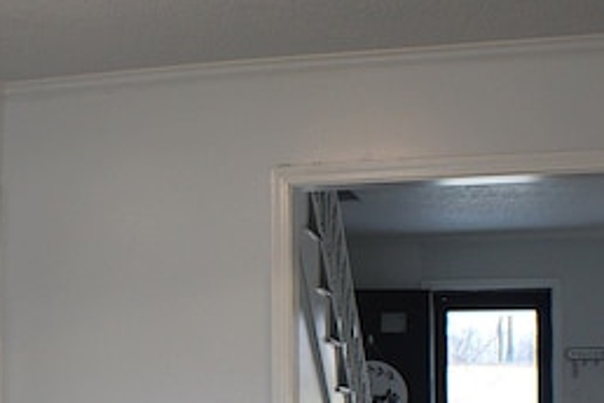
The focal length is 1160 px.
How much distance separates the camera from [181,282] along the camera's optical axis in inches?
152

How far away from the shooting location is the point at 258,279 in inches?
150

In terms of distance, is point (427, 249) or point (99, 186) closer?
point (99, 186)

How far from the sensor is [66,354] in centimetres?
392

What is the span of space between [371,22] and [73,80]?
113 centimetres

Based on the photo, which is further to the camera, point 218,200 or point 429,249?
point 429,249

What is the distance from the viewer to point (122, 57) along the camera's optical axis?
3772mm

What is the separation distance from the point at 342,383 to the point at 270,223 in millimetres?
1869

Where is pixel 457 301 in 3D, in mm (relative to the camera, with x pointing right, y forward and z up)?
(1062, 8107, -690)

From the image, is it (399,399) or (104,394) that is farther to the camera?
(399,399)

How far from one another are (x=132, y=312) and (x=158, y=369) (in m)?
0.21

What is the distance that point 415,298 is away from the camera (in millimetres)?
7931

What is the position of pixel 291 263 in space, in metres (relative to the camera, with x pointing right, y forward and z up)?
(-0.04, 3.82, -0.20)

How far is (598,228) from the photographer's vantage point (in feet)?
26.1

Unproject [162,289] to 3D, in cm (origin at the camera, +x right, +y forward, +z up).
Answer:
(-47, 388, -29)

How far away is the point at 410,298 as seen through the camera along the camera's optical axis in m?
7.93

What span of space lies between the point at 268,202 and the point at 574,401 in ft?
15.1

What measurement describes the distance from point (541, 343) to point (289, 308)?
457cm

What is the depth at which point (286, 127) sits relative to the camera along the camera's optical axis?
3.86 m

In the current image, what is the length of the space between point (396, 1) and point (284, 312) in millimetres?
1072

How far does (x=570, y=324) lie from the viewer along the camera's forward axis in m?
7.97
